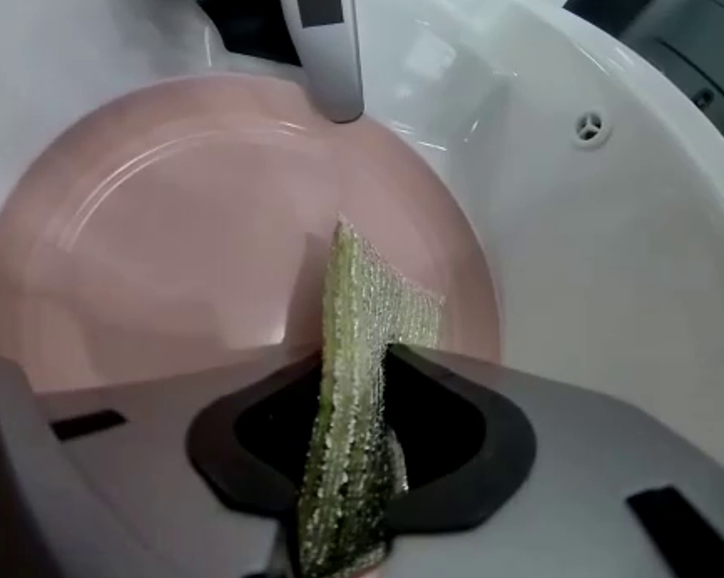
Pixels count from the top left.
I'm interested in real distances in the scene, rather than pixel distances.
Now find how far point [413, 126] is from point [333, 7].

0.146 m

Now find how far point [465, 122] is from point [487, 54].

0.068 m

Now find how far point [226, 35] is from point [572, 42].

0.240 m

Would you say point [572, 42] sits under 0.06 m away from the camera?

No

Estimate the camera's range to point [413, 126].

0.188 m

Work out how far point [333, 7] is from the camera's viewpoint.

0.059 m

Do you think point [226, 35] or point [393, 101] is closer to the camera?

Point [226, 35]

